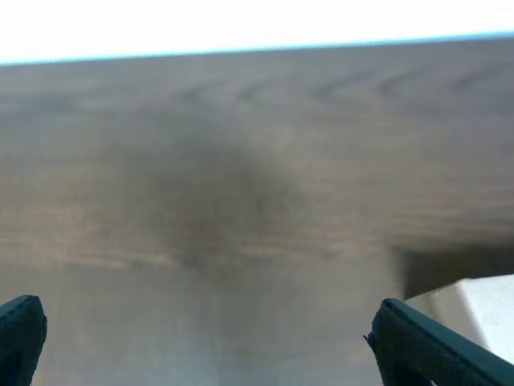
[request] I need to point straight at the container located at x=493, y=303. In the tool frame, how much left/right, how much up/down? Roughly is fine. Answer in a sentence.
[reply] The gripper should go 23 centimeters right and 13 centimeters down.
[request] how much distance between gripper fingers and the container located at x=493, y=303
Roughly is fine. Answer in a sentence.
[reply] I estimate 29 centimeters.
